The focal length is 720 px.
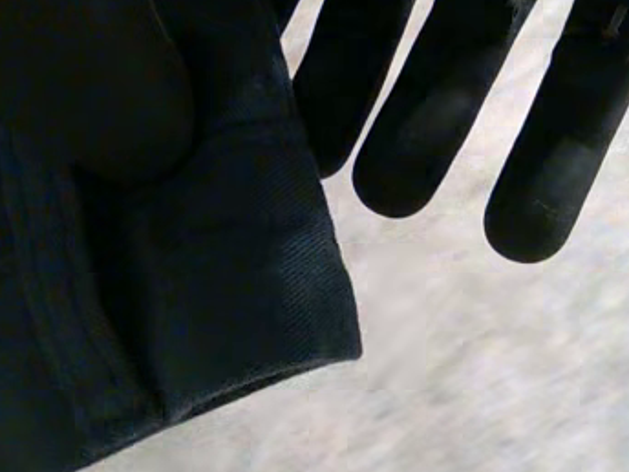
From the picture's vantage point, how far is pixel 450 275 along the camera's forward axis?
0.60m

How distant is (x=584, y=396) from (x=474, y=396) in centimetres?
9.3

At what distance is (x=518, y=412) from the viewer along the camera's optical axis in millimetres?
556

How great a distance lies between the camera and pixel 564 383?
0.57 meters

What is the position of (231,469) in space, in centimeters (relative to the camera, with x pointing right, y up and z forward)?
(-5.8, -16.1, 49.7)

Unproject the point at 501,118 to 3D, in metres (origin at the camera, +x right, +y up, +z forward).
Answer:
(0.177, 0.112, 0.685)

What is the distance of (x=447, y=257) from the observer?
1.993 feet

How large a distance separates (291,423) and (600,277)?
0.994ft

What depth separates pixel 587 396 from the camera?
1.883 feet

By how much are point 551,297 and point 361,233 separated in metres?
0.17

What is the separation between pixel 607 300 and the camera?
0.62 meters

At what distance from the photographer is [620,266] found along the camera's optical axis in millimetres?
637

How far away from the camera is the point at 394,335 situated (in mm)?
565

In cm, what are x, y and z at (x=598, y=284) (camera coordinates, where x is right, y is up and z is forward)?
(24.5, -4.2, 62.3)

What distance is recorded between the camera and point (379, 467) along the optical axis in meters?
0.52
